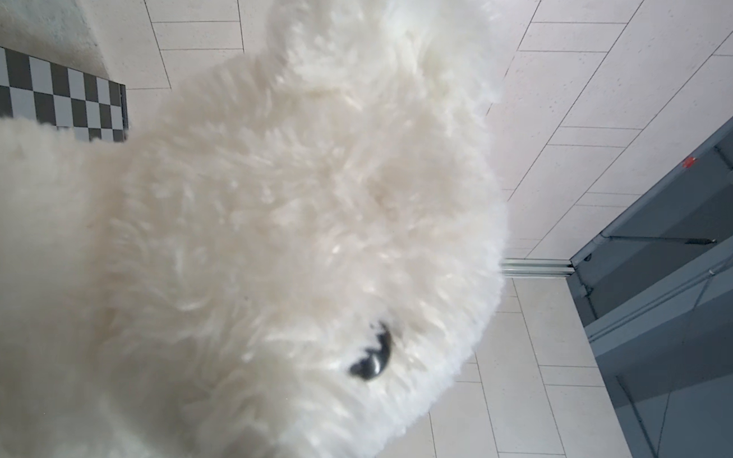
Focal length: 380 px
### Range to the point at <526, 148>, in centimetres?
71.8 centimeters

### I'd like the distance from the camera to the point at <691, 88>. (Unit: centimetres)
64.4 centimeters

### Going by depth from the camera, is the point at <341, 186> the nearer one relative to the point at <514, 292>? Yes or no?
yes

